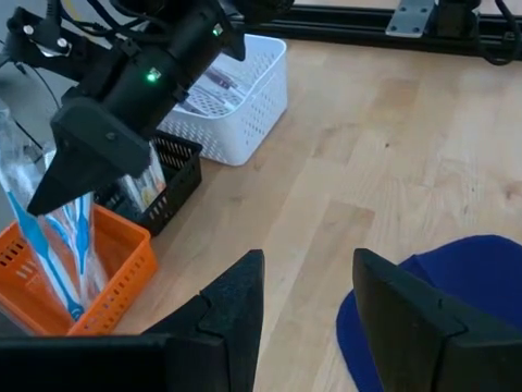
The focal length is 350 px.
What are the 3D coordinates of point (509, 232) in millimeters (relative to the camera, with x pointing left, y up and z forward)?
(-226, -33, 310)

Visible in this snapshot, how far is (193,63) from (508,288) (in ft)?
1.018

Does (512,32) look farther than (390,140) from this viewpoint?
Yes

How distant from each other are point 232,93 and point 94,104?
0.275 metres

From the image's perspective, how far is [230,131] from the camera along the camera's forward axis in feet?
1.219

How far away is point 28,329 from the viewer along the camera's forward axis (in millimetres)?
285

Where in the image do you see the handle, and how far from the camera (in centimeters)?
[32, 229], 32.1 centimeters

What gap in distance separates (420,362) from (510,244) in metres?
0.305

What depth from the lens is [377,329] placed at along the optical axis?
85 mm

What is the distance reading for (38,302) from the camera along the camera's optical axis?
1.180 ft

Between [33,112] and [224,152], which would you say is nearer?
[224,152]

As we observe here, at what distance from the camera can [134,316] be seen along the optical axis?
13.22 inches

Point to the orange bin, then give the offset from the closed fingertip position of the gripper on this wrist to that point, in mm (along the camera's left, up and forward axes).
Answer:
(123, 292), offset (138, -67, 211)

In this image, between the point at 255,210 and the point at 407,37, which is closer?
the point at 255,210

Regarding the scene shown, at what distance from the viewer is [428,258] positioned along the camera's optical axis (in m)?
0.310

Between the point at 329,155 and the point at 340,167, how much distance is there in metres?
0.025

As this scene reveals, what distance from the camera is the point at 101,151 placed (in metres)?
0.208

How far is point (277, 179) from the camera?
1.320ft

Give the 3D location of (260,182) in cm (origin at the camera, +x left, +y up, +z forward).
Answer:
(0.0, 1.5, 40.4)
